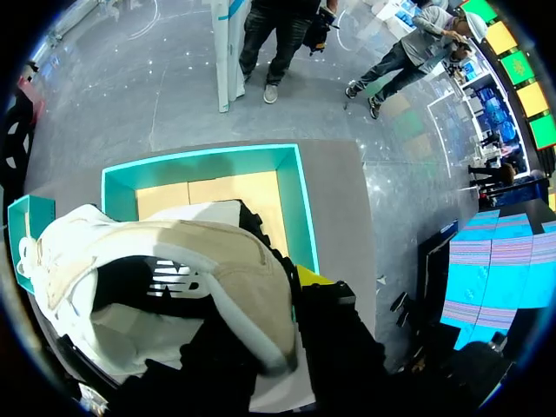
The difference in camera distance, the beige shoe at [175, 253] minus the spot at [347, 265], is -0.40 m.
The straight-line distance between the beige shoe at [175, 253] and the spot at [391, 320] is 2.27 m.
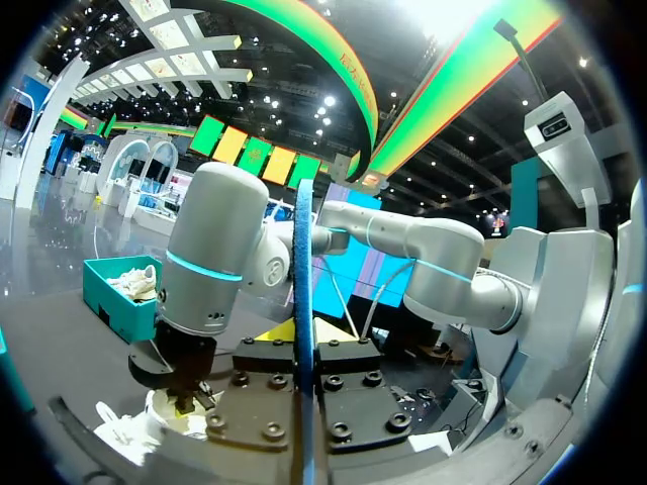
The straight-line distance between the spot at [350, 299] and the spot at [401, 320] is 0.80 m.
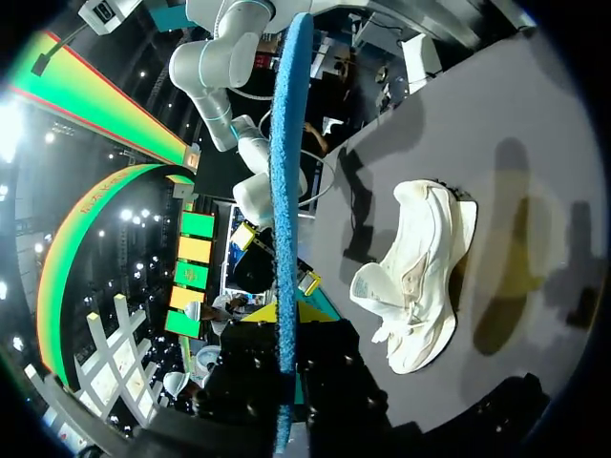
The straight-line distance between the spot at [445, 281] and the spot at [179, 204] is 7.04 m.
